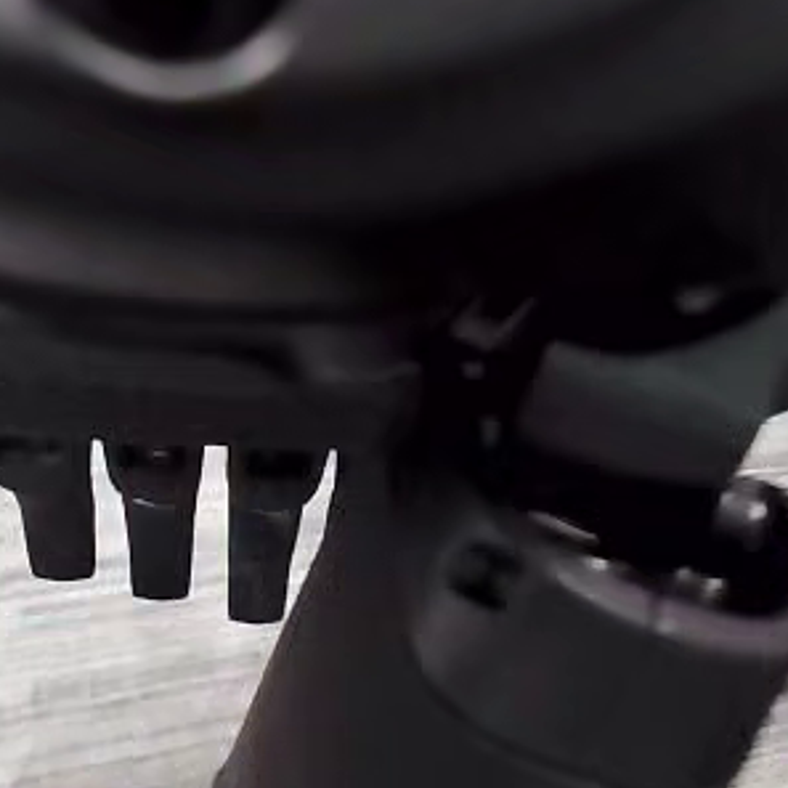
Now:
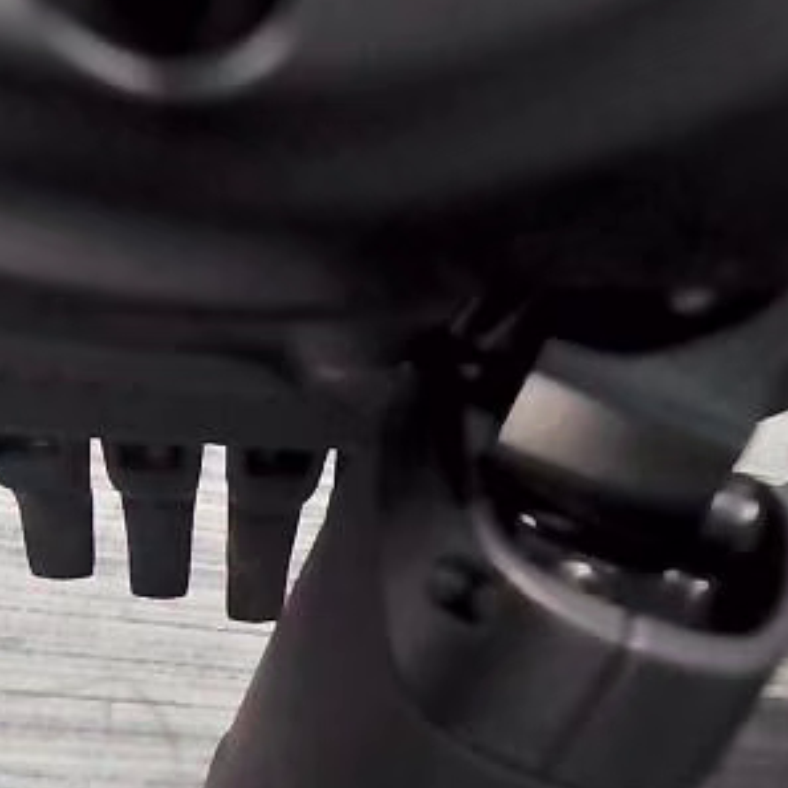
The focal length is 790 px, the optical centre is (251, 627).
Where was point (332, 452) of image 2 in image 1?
on the gripper
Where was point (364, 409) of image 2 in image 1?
on the gripper
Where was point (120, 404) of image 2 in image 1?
on the gripper
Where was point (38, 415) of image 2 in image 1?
on the gripper
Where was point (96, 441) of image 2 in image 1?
on the gripper
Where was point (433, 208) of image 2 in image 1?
on the gripper
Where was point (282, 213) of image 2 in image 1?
on the gripper
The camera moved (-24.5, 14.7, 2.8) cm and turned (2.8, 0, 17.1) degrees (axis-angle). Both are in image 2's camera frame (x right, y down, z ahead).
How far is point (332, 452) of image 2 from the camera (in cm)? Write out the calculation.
Same point in image 1: it moves with the camera, so can't triangulate
Depth by eye ≈ 11.5 cm
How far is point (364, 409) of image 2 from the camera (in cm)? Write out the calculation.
Same point in image 1: it moves with the camera, so can't triangulate
Depth by eye ≈ 7.0 cm
